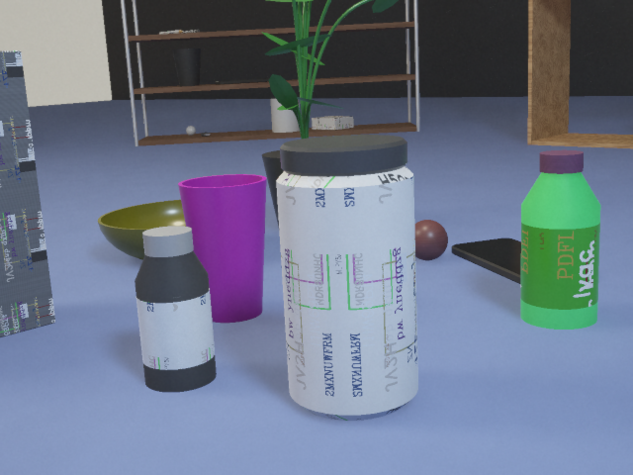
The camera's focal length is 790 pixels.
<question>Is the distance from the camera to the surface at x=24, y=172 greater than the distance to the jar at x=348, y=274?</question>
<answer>yep</answer>
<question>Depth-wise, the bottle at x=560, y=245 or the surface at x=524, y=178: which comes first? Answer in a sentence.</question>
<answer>The nearer to the camera, of the bottle at x=560, y=245 and the surface at x=524, y=178, is the bottle at x=560, y=245.</answer>
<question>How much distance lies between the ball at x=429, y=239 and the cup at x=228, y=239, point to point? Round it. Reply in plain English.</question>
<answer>Straight-line distance, the ball at x=429, y=239 to the cup at x=228, y=239: 23 centimetres.</answer>
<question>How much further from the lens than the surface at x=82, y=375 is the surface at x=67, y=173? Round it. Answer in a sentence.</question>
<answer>The additional distance from the camera to the surface at x=67, y=173, beyond the surface at x=82, y=375, is 106 centimetres.</answer>
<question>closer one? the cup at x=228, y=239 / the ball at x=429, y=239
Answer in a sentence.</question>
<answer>Between the ball at x=429, y=239 and the cup at x=228, y=239, the nearer to the camera turns out to be the cup.</answer>
